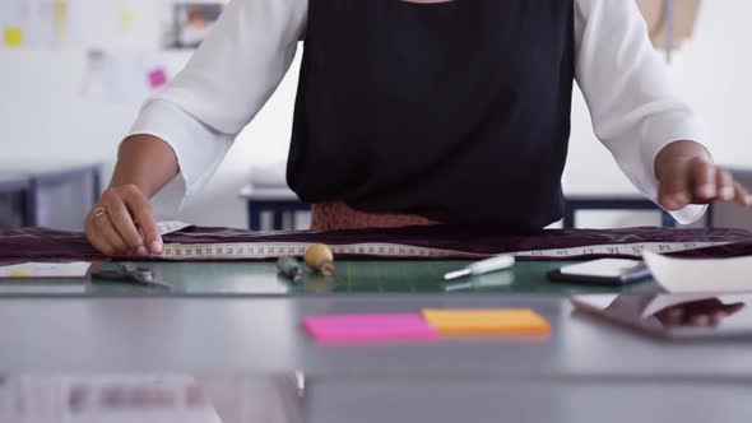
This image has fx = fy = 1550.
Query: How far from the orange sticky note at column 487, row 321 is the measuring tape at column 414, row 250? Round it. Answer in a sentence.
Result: Measured point to point, the measuring tape at column 414, row 250 and the orange sticky note at column 487, row 321 are 0.4 m apart.
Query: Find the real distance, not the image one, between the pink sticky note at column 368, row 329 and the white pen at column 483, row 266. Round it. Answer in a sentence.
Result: Measured in 3D, the distance from the pink sticky note at column 368, row 329 to the white pen at column 483, row 266 is 0.3 m.
